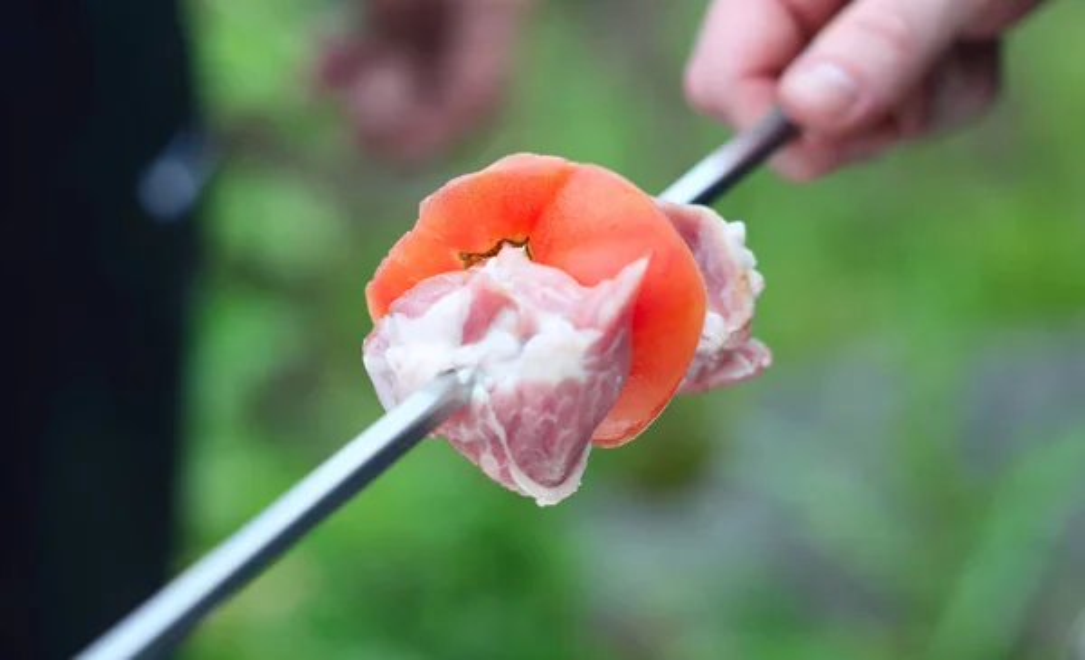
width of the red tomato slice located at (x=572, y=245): 6 centimetres.
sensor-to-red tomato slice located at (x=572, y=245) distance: 38 centimetres.
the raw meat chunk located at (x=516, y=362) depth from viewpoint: 37 centimetres.
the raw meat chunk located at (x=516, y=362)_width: 5 centimetres.
